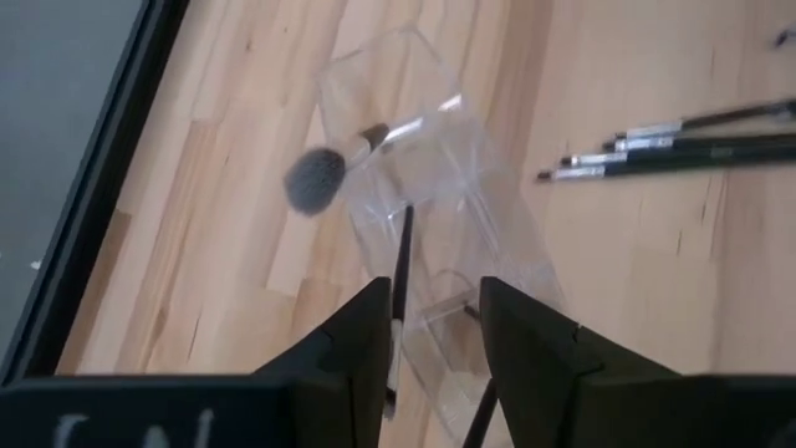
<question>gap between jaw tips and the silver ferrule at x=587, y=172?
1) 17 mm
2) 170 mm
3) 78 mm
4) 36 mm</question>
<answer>2</answer>
